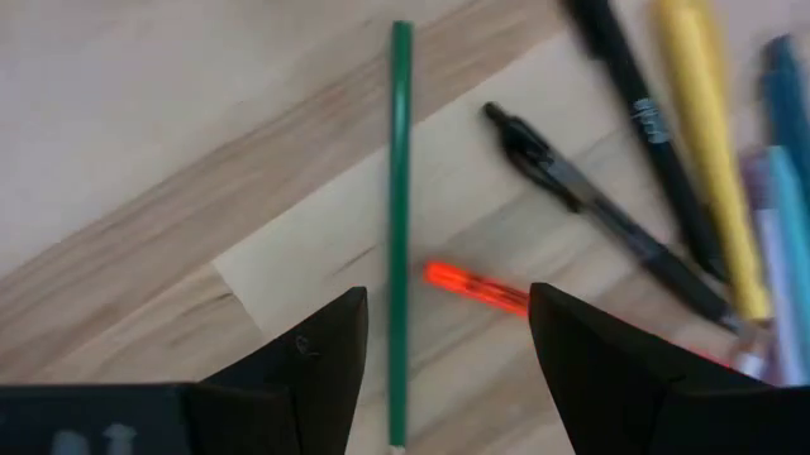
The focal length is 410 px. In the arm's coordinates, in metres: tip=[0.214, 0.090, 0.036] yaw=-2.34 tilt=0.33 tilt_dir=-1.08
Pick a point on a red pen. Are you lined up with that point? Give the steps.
Red pen: at (475, 290)
Spot straight below the gripper: (424, 278)
Gap right in the image: about 0.019 m
Gap up in the image: about -0.005 m
Image right, in the arm's axes = (cos(yaw), sin(yaw)) = (cos(-2.34), sin(-2.34)) = (-0.696, -0.718)
Image up, in the arm's axes = (-sin(yaw), cos(yaw)) = (0.718, -0.696)
Move = gap right * image right + gap up * image up = 0.019 * (-0.696, -0.718) + (-0.005) * (0.718, -0.696) = (-0.017, -0.010) m
Goal = tip + move = (0.214, 0.090) + (-0.017, -0.010) = (0.197, 0.080) m
Length of the move = sqrt((-0.017)^2 + (-0.010)^2) = 0.01972 m
Lined up (within 0.02 m)? 0.01972 < 0.02, so yes
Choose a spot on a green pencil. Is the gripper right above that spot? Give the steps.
Green pencil: at (399, 228)
Spot straight below the gripper: (424, 278)
Gap right in the image: about -0.010 m
Gap up in the image: about 0.019 m
Image right, in the arm's axes = (cos(yaw), sin(yaw)) = (cos(-2.34), sin(-2.34)) = (-0.696, -0.718)
Image up, in the arm's axes = (-sin(yaw), cos(yaw)) = (0.718, -0.696)
Move = gap right * image right + gap up * image up = -0.010 * (-0.696, -0.718) + 0.019 * (0.718, -0.696) = (0.021, -0.006) m
Goal = tip + move = (0.214, 0.090) + (0.021, -0.006) = (0.235, 0.084) m
Length of the move = sqrt(0.021^2 + (-0.006)^2) = 0.022 m
Lined up (within 0.02 m)? 0.022 >= 0.02, so no
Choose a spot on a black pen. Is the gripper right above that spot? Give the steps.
Black pen: at (599, 212)
Spot straight below the gripper: (424, 278)
Gap right in the image: about 0.067 m
Gap up in the image: about 0.024 m
Image right, in the arm's axes = (cos(yaw), sin(yaw)) = (cos(-2.34), sin(-2.34)) = (-0.696, -0.718)
Image up, in the arm's axes = (-sin(yaw), cos(yaw)) = (0.718, -0.696)
Move = gap right * image right + gap up * image up = 0.067 * (-0.696, -0.718) + 0.024 * (0.718, -0.696) = (-0.029, -0.065) m
Goal = tip + move = (0.214, 0.090) + (-0.029, -0.065) = (0.185, 0.025) m
Length of the move = sqrt((-0.029)^2 + (-0.065)^2) = 0.071 m
Lined up (within 0.02 m)? 0.071 >= 0.02, so no
